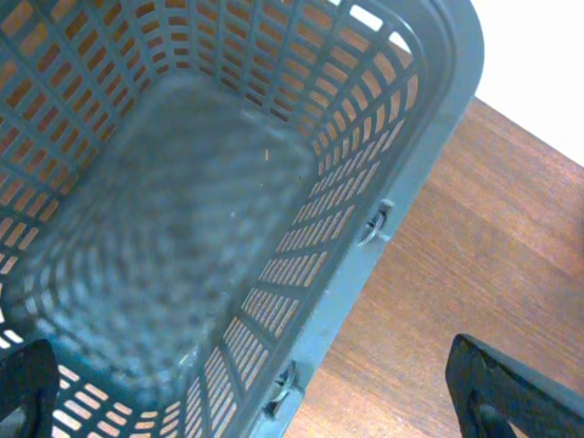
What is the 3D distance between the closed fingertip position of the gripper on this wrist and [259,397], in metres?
0.121

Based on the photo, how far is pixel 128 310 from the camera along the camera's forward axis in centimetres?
43.4

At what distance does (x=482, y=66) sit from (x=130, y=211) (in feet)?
1.238

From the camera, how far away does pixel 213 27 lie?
397 mm

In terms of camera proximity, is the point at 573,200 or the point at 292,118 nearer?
the point at 292,118

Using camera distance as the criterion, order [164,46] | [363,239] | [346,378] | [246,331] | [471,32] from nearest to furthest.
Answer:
[363,239] < [471,32] < [246,331] < [164,46] < [346,378]

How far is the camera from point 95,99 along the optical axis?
1.274 ft

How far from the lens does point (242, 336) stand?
337 millimetres

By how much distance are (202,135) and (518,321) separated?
467 mm

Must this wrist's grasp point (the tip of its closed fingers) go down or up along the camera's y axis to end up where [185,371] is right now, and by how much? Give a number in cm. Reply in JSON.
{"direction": "down", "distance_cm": 13.7}

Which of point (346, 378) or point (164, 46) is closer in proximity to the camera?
point (164, 46)

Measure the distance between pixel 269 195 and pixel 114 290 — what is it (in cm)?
21.2

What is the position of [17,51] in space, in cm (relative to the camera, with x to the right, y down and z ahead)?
(-19.6, -12.0, 26.4)

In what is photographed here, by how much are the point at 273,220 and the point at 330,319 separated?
272 millimetres

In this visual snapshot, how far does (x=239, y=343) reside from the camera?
0.335 meters

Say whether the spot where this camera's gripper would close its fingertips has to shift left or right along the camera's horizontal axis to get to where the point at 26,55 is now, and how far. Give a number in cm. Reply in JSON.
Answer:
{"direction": "left", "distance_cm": 19.6}

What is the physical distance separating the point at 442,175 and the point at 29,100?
1.594ft

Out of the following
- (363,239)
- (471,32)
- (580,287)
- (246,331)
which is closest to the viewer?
(363,239)

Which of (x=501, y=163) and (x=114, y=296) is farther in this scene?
(x=501, y=163)

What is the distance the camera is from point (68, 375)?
1.350 ft

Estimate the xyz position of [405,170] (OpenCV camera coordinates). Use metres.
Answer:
(0.062, -0.026, 0.224)

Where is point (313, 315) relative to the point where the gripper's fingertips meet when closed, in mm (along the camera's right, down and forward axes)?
(21, 17, 116)

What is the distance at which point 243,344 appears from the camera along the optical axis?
0.313 metres

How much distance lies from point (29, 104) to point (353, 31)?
0.271 meters

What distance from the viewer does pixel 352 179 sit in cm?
29.8

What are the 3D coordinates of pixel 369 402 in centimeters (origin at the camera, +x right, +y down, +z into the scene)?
(9.1, 22.0, 48.0)

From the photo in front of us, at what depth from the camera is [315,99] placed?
1.356 ft
